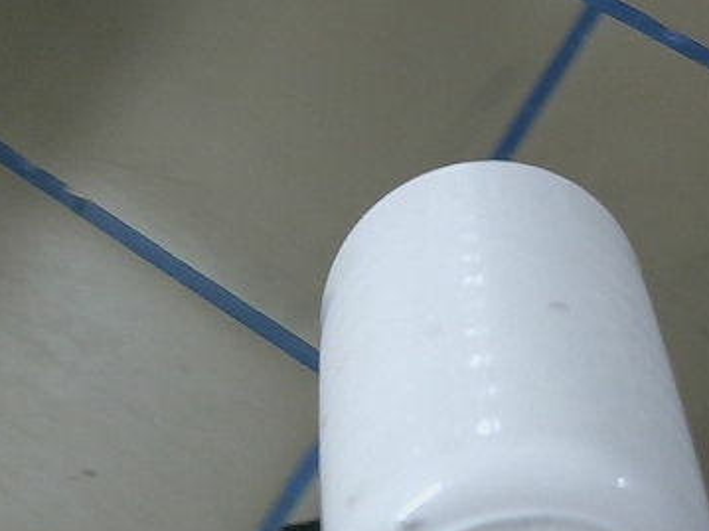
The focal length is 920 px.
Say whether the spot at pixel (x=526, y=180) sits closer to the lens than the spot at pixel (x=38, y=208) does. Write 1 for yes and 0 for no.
1
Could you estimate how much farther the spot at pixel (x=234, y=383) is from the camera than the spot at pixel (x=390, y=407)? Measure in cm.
Relative to the camera, the spot at pixel (x=234, y=383) is deeper than the spot at pixel (x=390, y=407) by 33.3 cm.
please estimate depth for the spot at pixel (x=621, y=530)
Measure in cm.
The scene depth at the spot at pixel (x=621, y=530) is 12.7 cm.
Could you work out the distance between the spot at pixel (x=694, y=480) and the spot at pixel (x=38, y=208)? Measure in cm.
Between the spot at pixel (x=694, y=480) and the spot at pixel (x=38, y=208), the distance is 43.7 cm.
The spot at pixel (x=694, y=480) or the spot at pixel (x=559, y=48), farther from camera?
Of the pair the spot at pixel (x=694, y=480) and the spot at pixel (x=559, y=48), the one farther out is the spot at pixel (x=559, y=48).
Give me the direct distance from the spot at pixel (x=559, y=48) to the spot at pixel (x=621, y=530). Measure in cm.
The direct distance between the spot at pixel (x=559, y=48) and the spot at pixel (x=621, y=530) works out to 38.0 cm.
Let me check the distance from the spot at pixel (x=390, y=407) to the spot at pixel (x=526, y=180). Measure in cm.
distance from the spot at pixel (x=390, y=407) to the spot at pixel (x=526, y=180) is roughly 6.0 cm
